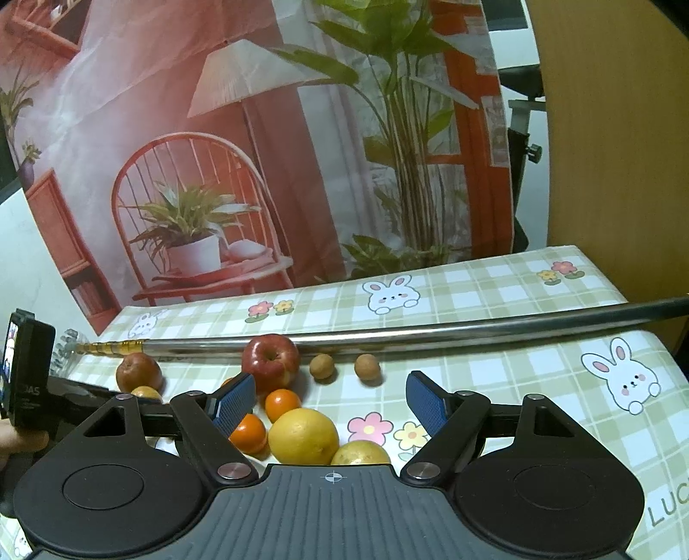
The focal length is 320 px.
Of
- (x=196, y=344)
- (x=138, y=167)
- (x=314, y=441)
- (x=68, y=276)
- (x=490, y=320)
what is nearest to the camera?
(x=314, y=441)

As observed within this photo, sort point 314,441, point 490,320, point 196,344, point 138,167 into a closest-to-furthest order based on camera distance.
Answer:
point 314,441 < point 490,320 < point 196,344 < point 138,167

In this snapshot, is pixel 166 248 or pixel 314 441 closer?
pixel 314 441

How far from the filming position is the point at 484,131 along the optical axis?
523 millimetres

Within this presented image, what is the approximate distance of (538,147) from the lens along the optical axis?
2.208 ft

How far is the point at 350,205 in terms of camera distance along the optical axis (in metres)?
0.64

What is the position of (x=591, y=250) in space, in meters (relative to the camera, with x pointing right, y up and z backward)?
(0.426, 0.081, -0.391)

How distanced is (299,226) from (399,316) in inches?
14.10

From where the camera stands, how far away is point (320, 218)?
0.66m

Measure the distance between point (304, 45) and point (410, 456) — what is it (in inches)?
25.52

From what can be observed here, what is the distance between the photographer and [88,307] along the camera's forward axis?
81.5 cm

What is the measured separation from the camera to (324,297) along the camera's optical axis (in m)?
0.49

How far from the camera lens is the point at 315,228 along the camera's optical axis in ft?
2.22

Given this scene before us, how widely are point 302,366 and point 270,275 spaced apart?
41.2cm

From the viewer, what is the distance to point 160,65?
461 mm

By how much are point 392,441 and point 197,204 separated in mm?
615

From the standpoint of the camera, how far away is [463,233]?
641 millimetres

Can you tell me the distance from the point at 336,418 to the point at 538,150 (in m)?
0.86

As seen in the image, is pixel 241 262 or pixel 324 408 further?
pixel 241 262

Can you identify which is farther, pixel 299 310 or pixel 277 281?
pixel 277 281

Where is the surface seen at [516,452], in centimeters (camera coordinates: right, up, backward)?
(4.2, -3.4, -5.7)

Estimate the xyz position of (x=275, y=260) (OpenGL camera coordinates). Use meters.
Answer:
(-0.122, 0.091, -0.723)

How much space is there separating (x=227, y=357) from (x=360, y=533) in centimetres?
39.7
